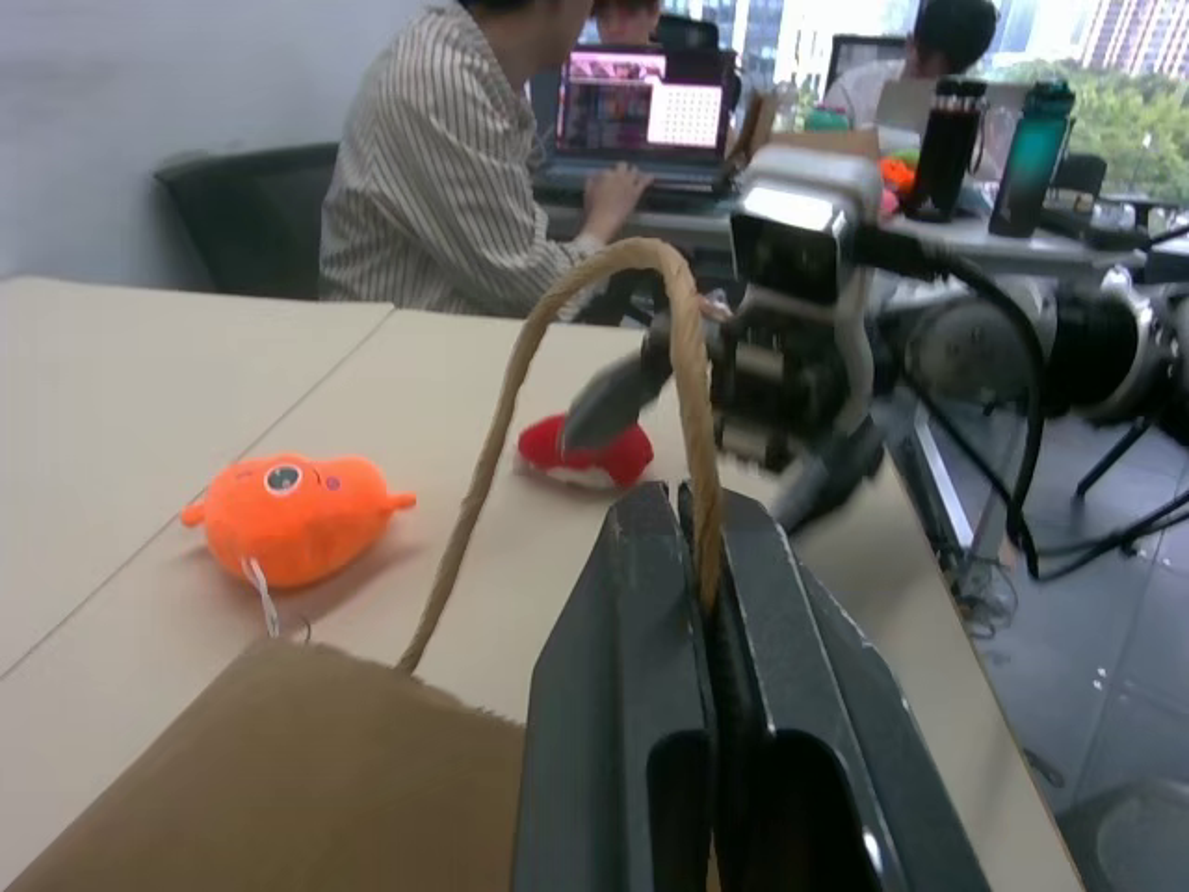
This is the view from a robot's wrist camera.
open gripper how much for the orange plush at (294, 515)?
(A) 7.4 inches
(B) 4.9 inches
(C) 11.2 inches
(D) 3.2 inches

D

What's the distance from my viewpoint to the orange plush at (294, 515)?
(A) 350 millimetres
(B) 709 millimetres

A

